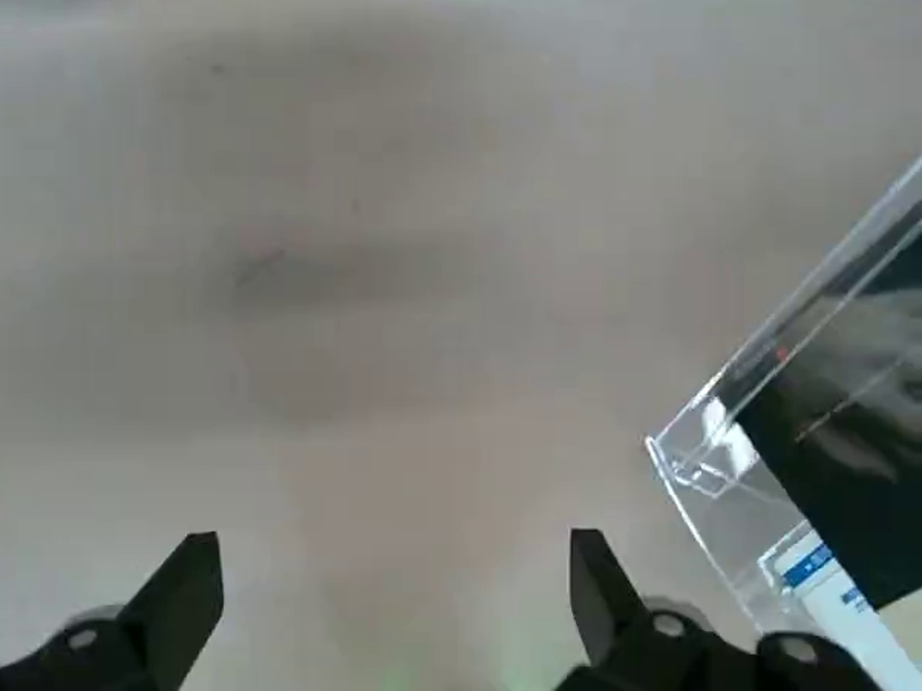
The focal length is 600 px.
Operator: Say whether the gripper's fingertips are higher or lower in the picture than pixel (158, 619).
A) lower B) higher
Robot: B) higher
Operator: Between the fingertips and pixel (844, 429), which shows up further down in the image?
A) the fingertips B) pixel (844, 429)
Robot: A) the fingertips
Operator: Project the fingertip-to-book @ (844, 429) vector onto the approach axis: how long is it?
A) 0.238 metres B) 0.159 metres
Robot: B) 0.159 metres
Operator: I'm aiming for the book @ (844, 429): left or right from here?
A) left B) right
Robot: B) right
